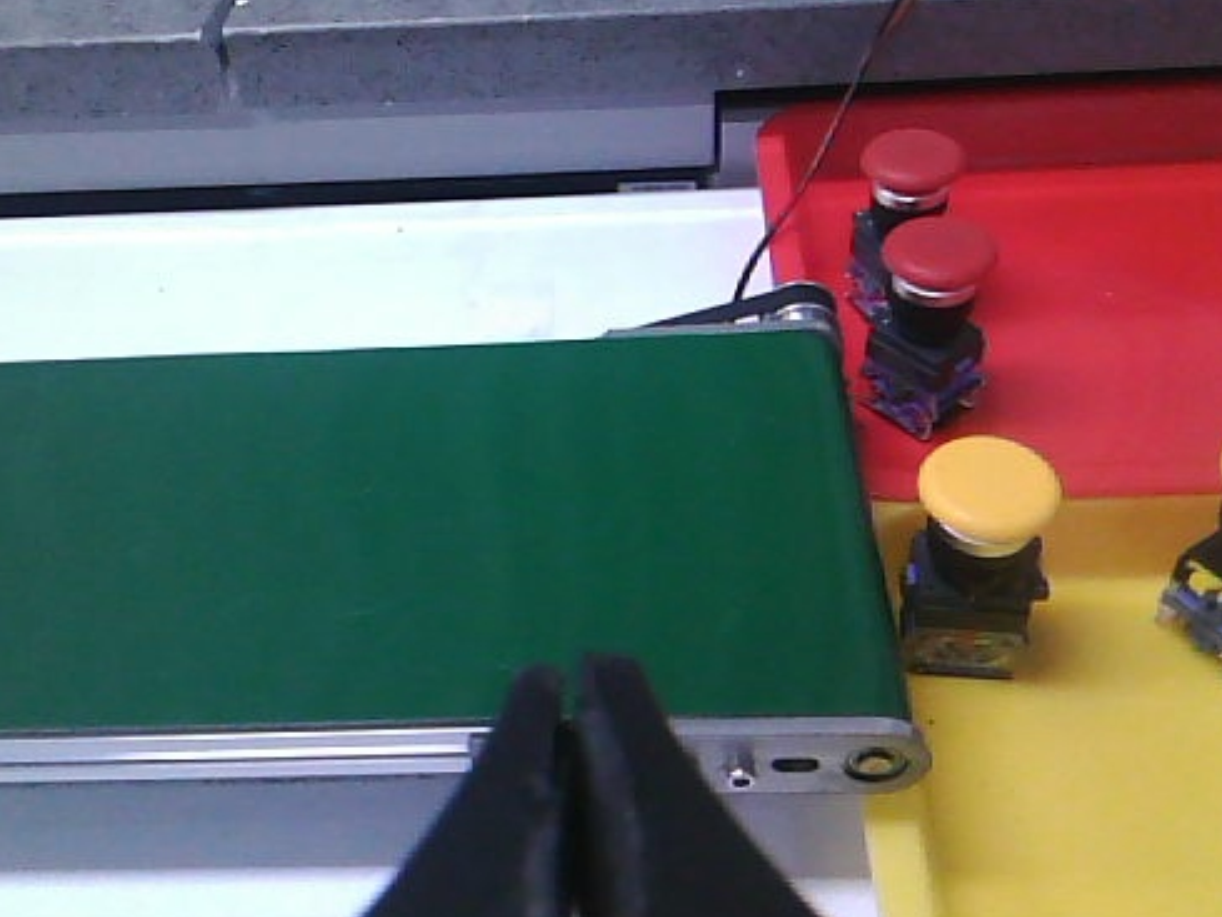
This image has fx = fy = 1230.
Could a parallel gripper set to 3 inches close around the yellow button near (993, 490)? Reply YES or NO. YES
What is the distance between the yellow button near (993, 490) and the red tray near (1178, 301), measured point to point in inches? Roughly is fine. 9 inches
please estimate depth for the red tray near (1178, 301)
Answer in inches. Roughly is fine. 20 inches
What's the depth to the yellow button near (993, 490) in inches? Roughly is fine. 13 inches
